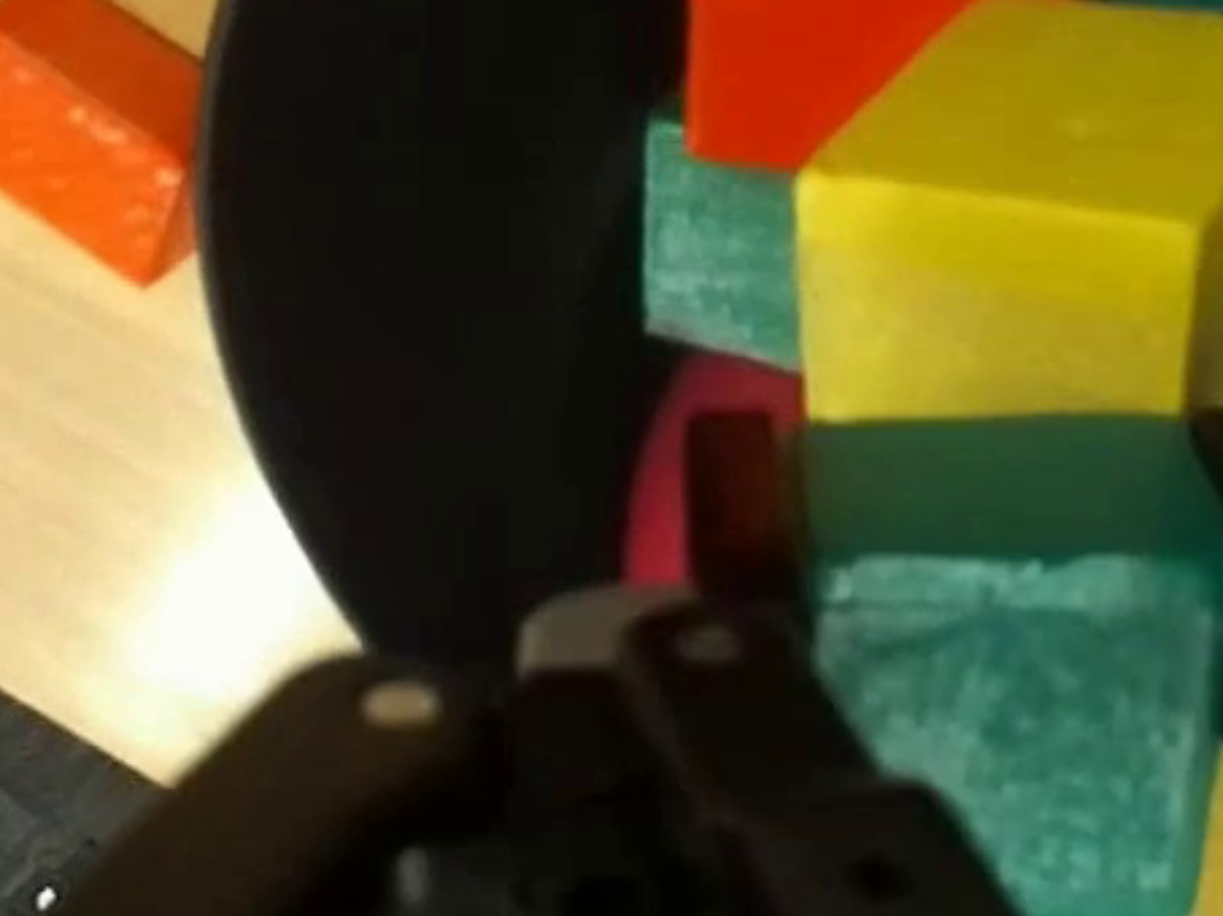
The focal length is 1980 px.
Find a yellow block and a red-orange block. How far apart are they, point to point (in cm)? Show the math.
Yellow block: at (1070, 204), depth ≈ 15.2 cm
Red-orange block: at (74, 95), depth ≈ 27.3 cm
Offset across the image ≈ 11.8 cm
Depth offset = 27.3 − 15.2 = 12.1 cm
Total distance = √(offset across the image² + depth offset²) = √(11.8² + 12.1²) = 16.9 cm
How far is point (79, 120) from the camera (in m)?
0.275
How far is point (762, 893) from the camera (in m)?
0.093
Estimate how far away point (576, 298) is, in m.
0.256
